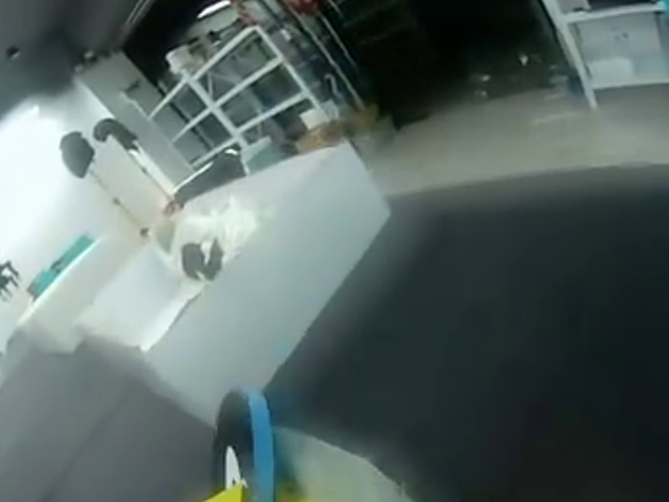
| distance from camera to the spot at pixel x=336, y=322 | 342 millimeters |
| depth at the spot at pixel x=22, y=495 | 388 millimeters |
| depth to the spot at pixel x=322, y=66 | 3170 millimeters |
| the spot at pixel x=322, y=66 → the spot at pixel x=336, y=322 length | 3250 millimeters |
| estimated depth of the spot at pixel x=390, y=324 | 304 millimeters |
